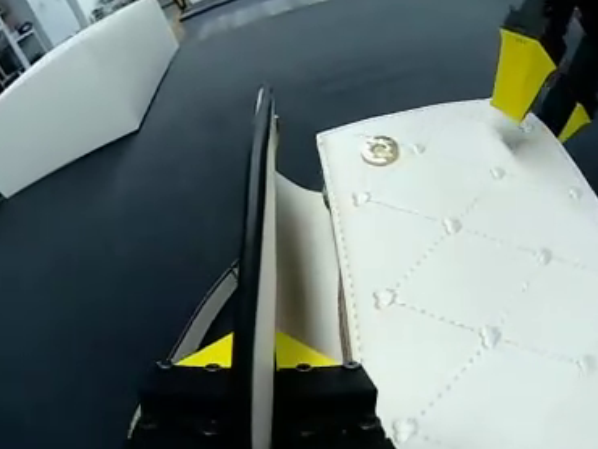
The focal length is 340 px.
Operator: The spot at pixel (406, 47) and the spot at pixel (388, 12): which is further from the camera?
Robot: the spot at pixel (388, 12)
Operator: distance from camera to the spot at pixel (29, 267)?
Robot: ~290 millimeters
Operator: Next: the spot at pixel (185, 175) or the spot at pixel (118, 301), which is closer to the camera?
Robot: the spot at pixel (118, 301)
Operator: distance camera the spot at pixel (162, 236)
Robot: ~264 millimeters
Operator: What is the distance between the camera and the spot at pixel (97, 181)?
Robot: ~361 millimeters
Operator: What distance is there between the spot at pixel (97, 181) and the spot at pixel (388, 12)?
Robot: ~524 millimeters
